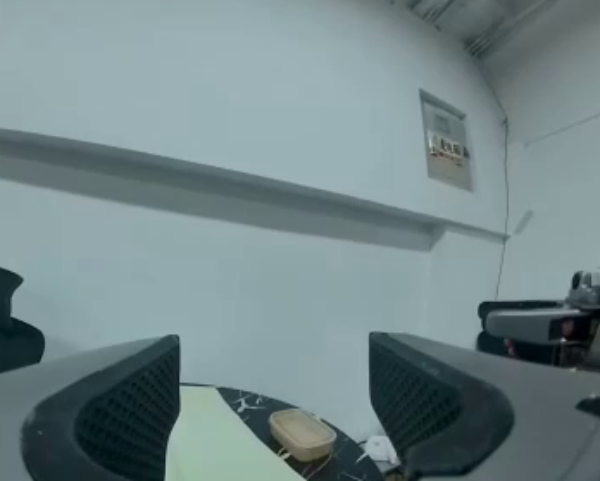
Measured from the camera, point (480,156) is 1450 millimeters away.
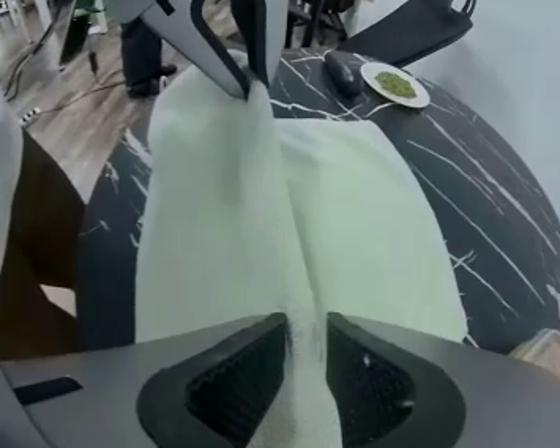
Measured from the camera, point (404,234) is 243 millimeters away.
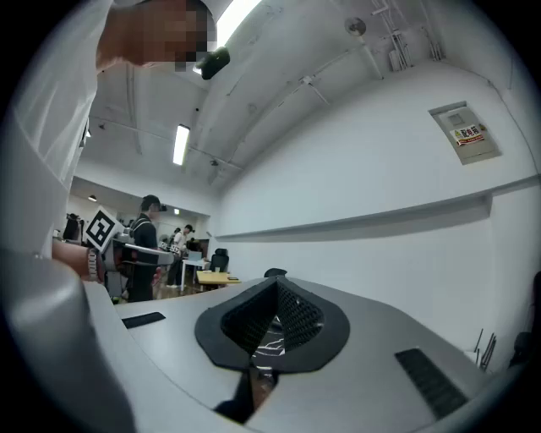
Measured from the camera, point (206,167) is 3411 millimeters away.
